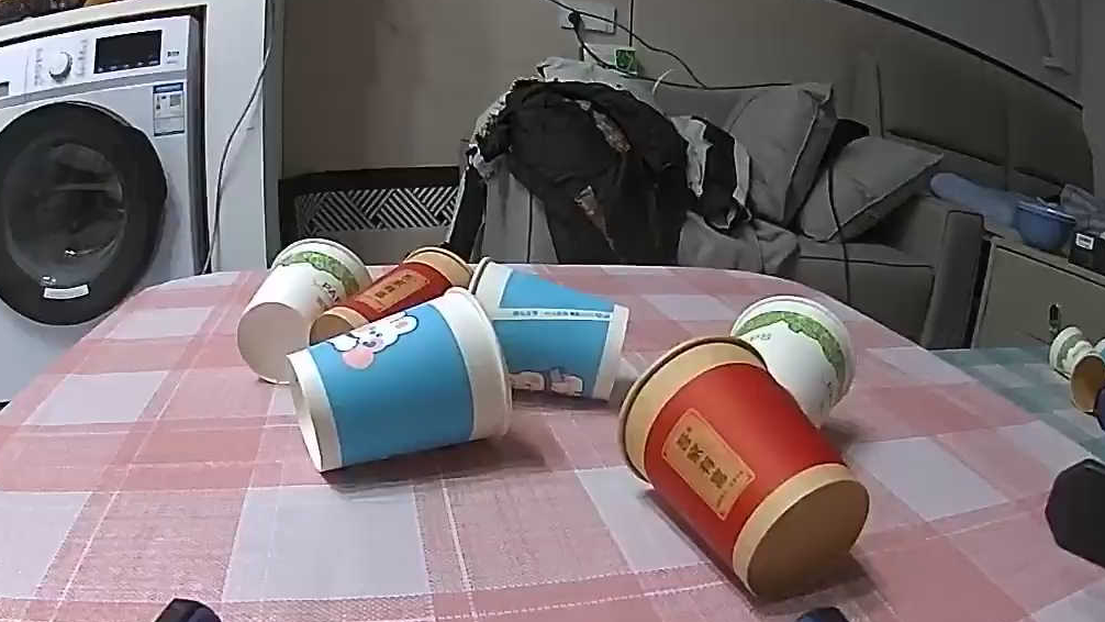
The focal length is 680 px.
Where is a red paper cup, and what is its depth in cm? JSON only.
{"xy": [714, 433], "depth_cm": 22.7}
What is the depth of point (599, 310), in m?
0.355
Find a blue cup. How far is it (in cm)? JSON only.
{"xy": [414, 379], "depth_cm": 27.6}
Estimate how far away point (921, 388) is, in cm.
42.5
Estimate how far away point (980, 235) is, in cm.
161.3
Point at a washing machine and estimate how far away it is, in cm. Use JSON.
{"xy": [79, 135], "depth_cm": 111.3}
